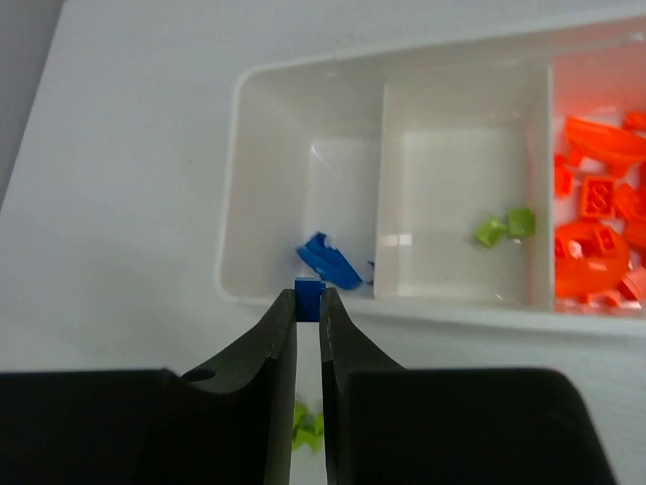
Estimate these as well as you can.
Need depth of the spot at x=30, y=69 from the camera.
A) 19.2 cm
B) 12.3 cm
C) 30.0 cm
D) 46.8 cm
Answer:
D) 46.8 cm
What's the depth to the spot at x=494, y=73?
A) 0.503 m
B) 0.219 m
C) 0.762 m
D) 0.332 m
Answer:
B) 0.219 m
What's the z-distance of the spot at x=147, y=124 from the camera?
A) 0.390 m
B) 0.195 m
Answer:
A) 0.390 m
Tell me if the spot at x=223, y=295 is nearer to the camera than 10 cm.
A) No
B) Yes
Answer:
A) No
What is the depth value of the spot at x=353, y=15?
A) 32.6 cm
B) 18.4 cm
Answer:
A) 32.6 cm
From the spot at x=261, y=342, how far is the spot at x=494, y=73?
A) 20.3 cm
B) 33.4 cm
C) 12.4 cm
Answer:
A) 20.3 cm
